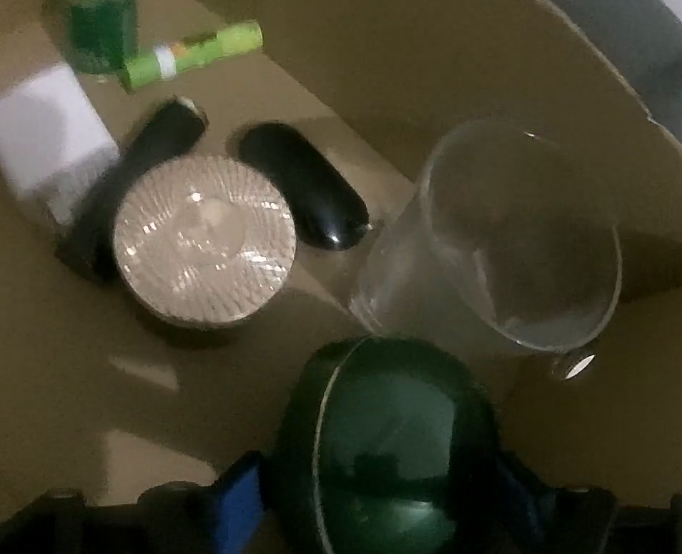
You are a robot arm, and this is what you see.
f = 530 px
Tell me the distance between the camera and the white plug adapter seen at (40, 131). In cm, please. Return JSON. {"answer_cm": 16.6}
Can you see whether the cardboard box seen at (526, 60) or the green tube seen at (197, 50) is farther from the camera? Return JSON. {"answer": "green tube"}
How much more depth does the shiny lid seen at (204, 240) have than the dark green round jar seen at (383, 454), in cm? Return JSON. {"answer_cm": 3.9}
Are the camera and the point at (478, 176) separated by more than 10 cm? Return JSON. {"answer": true}
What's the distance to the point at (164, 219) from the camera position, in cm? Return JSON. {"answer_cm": 15.3}
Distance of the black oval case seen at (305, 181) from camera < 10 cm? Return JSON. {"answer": false}
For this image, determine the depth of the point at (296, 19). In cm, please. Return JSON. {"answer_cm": 21.3}
